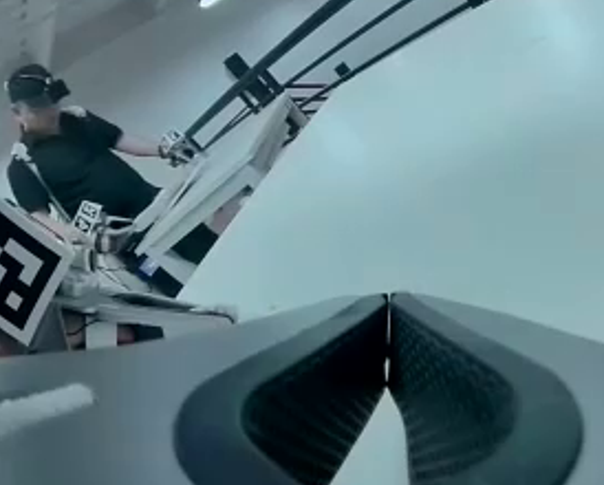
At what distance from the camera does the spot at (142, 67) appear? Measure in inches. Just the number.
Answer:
155.2
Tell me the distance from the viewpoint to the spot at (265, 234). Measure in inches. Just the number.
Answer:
15.1
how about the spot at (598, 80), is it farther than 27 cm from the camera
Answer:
no
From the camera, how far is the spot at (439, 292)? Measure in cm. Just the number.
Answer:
15.4
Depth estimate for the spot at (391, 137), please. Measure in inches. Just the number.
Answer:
12.2
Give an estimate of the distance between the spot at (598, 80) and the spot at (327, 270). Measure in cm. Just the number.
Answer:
22.4
